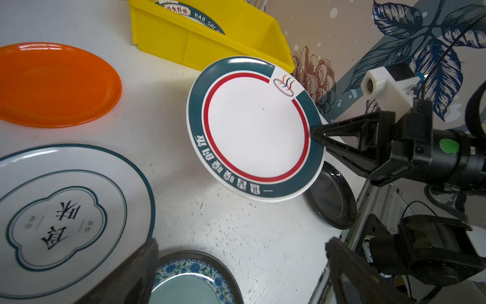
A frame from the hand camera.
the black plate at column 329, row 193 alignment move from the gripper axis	207mm to the right, 181mm down
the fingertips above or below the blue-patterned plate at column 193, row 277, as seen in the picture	Above
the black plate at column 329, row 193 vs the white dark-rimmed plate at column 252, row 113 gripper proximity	The white dark-rimmed plate
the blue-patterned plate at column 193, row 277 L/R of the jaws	Left
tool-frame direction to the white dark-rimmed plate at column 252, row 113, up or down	Up
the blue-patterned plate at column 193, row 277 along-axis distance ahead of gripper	60mm
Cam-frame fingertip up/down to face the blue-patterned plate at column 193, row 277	Down
